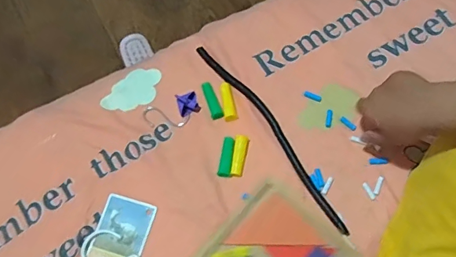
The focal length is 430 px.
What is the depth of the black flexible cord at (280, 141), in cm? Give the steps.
Endpoints: (200, 46), (349, 234)
Real size: about 34.6 cm
Size in pixels = sqrt((349 - 200)^2 + (234 - 46)^2) = 240 px
Distance = focal length * real size / size in pixels = 430 * 34.6 / 240 = 62.0 cm
